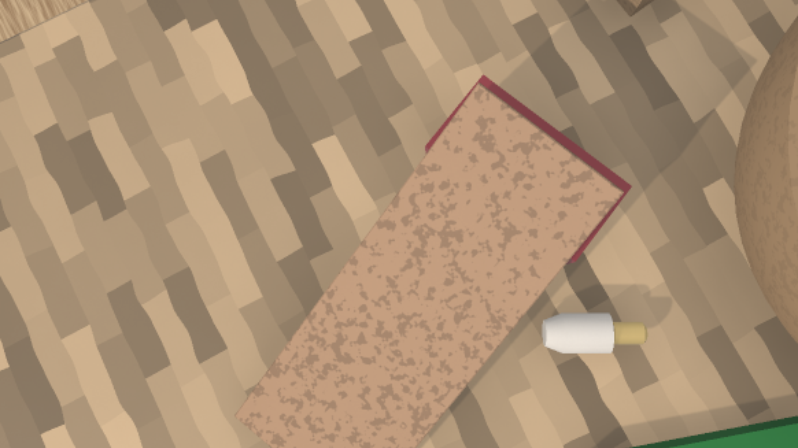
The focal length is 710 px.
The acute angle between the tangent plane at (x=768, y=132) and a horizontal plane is 87°.
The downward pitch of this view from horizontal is 83°.
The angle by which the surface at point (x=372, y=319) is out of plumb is 71°.
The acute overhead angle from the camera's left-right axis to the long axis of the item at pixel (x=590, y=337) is 0°.
